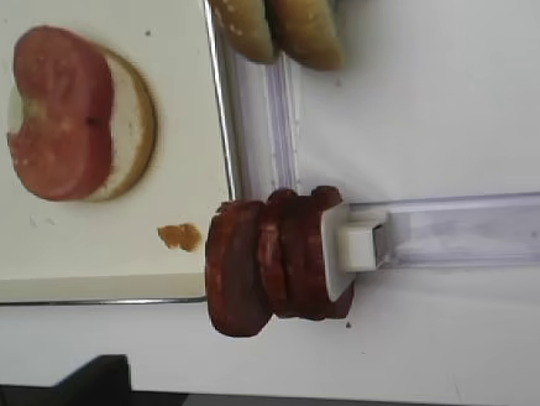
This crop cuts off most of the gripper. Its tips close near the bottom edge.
[INFO] the tray at pixel 22,248 approach depth from the jaw tips: 0.24 metres
[INFO] the tray at pixel 22,248 left-right relation to gripper: left
